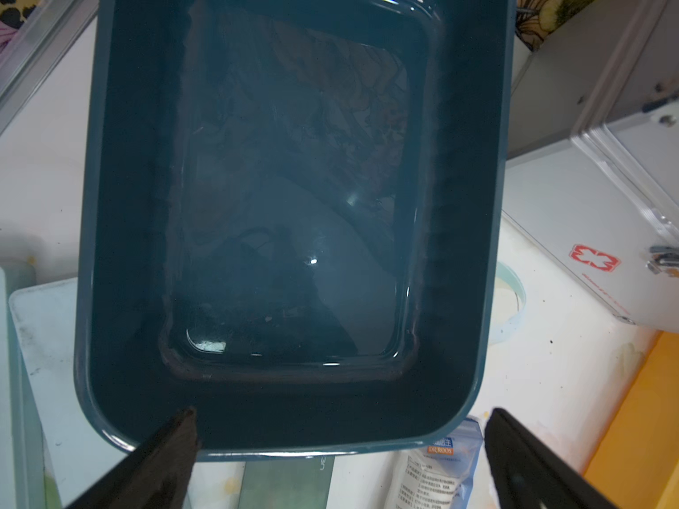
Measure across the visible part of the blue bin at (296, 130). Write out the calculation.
Actual size ≈ 25.0 cm
Opposite edges: (82, 215), (497, 237)
Size in pixels = √((497 - 82)² + (237 - 215)²) = 416 px
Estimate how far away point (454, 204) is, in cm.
24.3
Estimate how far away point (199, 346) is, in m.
0.232
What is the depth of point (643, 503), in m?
0.266
